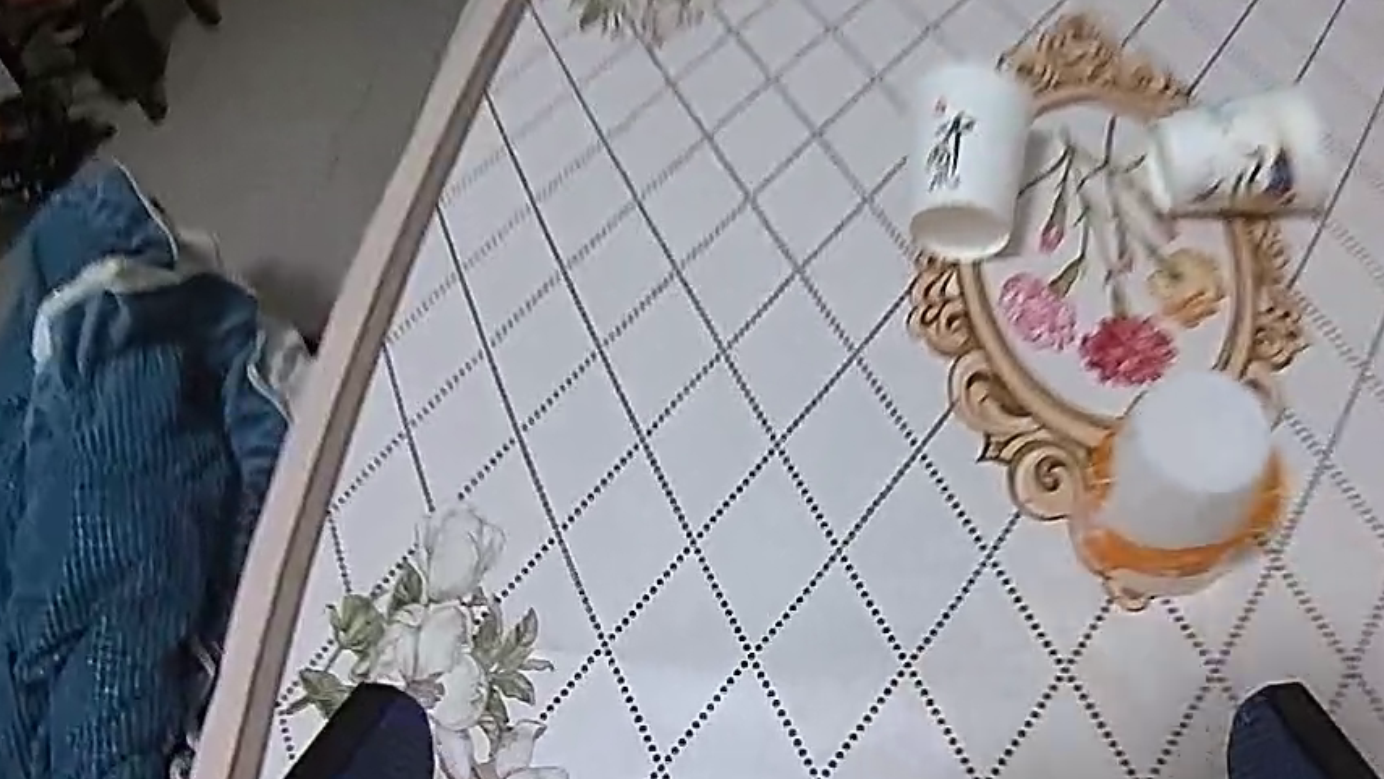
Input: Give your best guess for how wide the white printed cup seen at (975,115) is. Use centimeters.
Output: About 5.8 cm, judging by the image.
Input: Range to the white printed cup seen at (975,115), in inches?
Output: Close to 19.5 in.
